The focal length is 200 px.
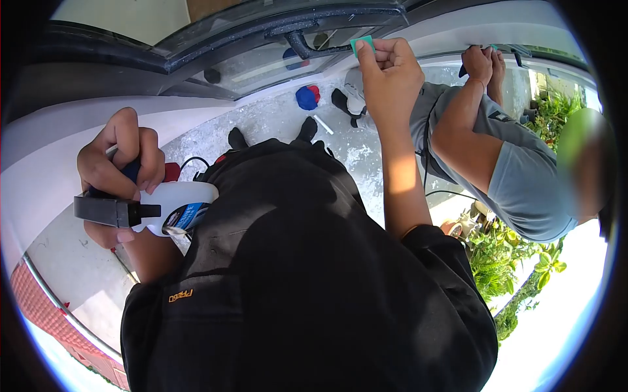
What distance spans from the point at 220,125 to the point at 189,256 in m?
1.07

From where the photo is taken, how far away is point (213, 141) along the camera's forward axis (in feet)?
3.74

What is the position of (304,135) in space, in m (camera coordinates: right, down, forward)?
(-0.010, -0.349, 1.198)

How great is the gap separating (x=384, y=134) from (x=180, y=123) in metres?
1.24

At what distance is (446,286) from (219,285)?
249mm

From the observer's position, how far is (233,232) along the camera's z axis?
24.2cm

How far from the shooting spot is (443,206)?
1.72 metres

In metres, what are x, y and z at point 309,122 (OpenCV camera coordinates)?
(0.025, -0.434, 1.194)

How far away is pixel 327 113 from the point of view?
47.28 inches

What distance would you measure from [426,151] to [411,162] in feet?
0.98

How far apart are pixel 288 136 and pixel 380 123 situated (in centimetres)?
102.3

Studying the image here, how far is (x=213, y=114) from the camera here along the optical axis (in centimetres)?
105.9

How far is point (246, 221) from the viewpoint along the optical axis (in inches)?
9.80

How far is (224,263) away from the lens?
0.20 metres

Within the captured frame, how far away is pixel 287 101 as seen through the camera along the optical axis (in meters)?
1.13

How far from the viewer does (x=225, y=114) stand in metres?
1.08

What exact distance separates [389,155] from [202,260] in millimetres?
272

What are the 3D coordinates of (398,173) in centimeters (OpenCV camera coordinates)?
(12.8, -2.6, 25.8)
